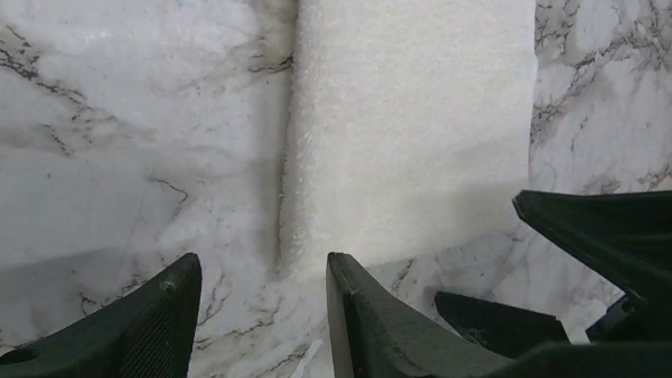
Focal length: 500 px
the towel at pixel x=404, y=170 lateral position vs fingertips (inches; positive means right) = 2.4
